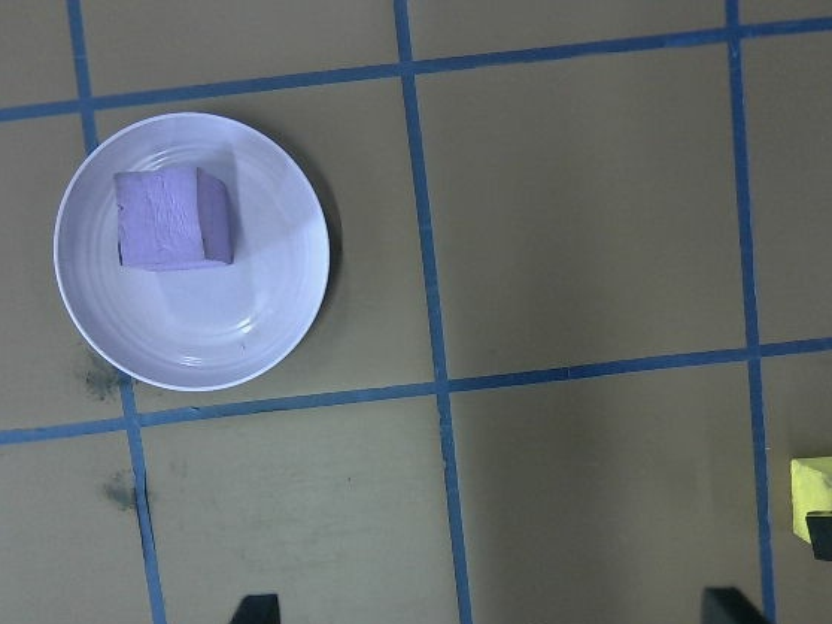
Q1. How far into the scene is the plate, counting from the camera (cm)?
A1. 51.8

Q2. Edge to edge, how wide is the purple block (cm)?
A2. 8.1

Q3. I want to know how far the purple block is from the camera. Give it in cm.
A3. 45.2

